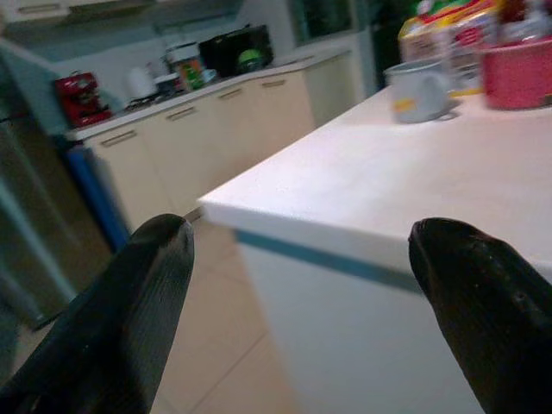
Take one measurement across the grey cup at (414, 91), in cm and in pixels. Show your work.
Actual size ≈ 7.6 cm
Endpoints: (391, 95), (448, 87)
Size in the image = √((448 − 391)² + (95 − 87)²) = 58 px
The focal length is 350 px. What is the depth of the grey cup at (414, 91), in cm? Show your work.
Depth = focal length × actual size ÷ size in the image = 350 × 7.6 ÷ 58 = 45.9 cm
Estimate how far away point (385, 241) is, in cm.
27.3
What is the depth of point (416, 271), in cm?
10.1
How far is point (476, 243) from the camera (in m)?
0.075
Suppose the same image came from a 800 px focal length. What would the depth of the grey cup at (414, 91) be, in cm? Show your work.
Depth = focal length × actual size ÷ size in the image = 800 × 7.6 ÷ 58 = 104.8 cm
